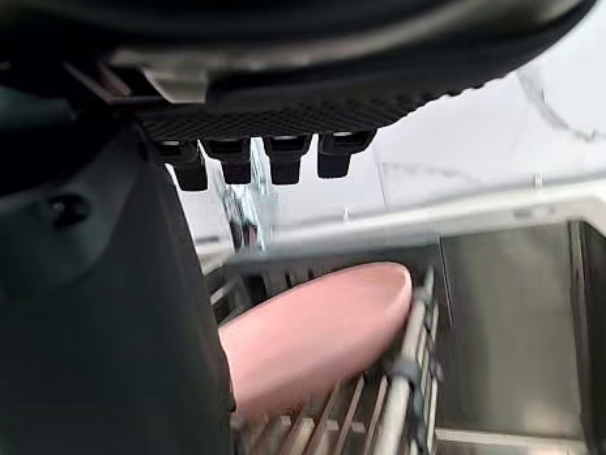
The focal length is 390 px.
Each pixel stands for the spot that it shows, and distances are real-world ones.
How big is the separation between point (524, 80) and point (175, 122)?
465mm

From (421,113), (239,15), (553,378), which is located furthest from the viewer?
(421,113)

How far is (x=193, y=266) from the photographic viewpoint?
2.65 inches

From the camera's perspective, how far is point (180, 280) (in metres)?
0.061

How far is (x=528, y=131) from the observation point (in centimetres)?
44.1

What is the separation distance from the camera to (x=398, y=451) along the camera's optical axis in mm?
148

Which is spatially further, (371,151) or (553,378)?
(371,151)

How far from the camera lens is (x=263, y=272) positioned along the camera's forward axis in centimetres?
38.8

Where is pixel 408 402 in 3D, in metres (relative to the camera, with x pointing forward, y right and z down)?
(0.169, 0.044, 0.074)

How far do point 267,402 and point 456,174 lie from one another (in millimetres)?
359

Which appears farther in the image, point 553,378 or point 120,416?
point 553,378

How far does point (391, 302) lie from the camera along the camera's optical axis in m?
0.238

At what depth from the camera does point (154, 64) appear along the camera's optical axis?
0.047 meters

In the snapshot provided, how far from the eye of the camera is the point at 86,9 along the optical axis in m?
0.039

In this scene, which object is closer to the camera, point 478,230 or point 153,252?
point 153,252

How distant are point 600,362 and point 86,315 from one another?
307 millimetres

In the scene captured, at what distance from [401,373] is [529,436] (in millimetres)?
219

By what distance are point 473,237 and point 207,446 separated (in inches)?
11.83

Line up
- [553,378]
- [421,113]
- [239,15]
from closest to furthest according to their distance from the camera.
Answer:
[239,15] < [553,378] < [421,113]

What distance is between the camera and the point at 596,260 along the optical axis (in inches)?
10.42

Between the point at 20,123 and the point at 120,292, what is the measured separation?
2.5cm

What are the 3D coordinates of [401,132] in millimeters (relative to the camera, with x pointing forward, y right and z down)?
(485, 117, -113)

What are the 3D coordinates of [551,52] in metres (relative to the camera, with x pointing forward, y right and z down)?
(0.418, 0.248, -0.174)
